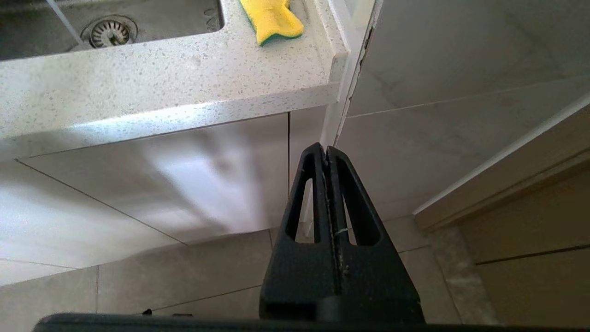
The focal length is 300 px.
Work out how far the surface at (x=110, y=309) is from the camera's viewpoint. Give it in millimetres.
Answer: Depth: 1077 mm.
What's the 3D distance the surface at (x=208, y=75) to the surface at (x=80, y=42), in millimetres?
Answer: Roughly 476 mm.
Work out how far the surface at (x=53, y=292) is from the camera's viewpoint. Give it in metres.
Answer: Roughly 1.103 m.
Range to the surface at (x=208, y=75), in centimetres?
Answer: The surface at (x=208, y=75) sits about 32.1 cm away.
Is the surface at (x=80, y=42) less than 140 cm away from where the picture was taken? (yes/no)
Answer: Yes
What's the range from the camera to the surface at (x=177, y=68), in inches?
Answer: The camera is 12.7 in from the surface at (x=177, y=68).
